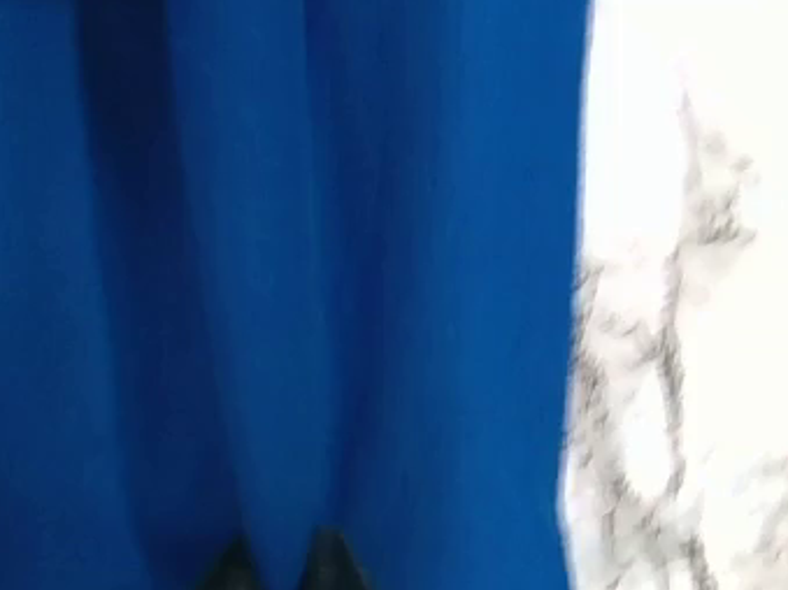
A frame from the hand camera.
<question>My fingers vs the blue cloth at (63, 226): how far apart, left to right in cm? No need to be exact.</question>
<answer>3 to the left</answer>
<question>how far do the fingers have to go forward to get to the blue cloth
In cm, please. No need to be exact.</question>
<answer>3</answer>
